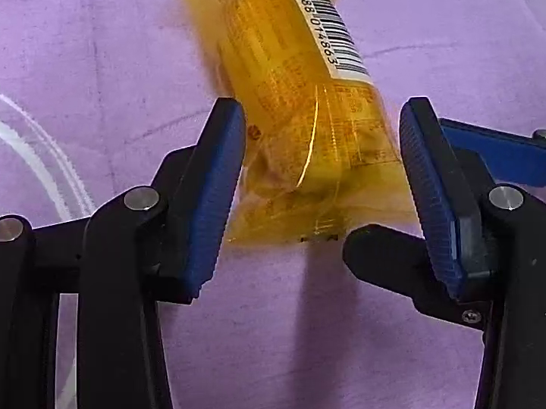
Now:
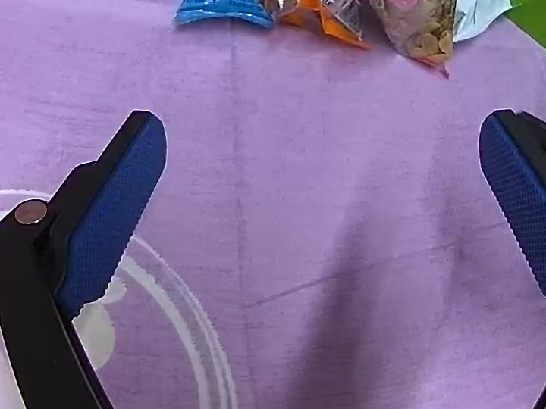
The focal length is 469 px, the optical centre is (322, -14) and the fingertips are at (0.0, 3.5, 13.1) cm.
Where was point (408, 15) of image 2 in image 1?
out of view
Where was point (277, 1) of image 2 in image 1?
out of view
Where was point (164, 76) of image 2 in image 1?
out of view
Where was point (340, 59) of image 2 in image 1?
out of view
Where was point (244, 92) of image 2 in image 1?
out of view
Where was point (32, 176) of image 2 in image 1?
out of view
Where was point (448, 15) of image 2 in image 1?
out of view
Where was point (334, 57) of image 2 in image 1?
out of view
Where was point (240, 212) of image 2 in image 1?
[97, 56]
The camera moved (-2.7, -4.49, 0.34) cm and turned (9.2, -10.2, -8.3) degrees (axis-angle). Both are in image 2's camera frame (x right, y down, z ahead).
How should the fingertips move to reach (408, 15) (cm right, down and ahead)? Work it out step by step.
Match in image 1: out of view, so can't triangulate
Depth ≈ 21.7 cm
Right of the camera = (x - centre x) · depth / focal length = (408 - 322) · 21.7 / 469 = 4.0 cm
Down from the camera = (y - centre y) · depth / focal length = (15 - (-14)) · 21.7 / 469 = 1.3 cm
Offset = (right, down, depth) - fingertips = (4.0, 1.3, 21.7) - (0.0, 3.5, 13.1) = (4.0, -2.2, 8.6) cm
Between the fingers? no
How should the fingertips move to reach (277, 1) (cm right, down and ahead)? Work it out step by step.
Match in image 1: out of view, so can't triangulate
Depth ≈ 22.1 cm
Right of the camera = (x - centre x) · depth / focal length = (277 - 322) · 22.1 / 469 = -2.1 cm
Down from the camera = (y - centre y) · depth / focal length = (1 - (-14)) · 22.1 / 469 = 0.7 cm
Offset = (right, down, depth) - fingertips = (-2.1, 0.7, 22.1) - (0.0, 3.5, 13.1) = (-2.1, -2.8, 9.0) cm
Between the fingers? no
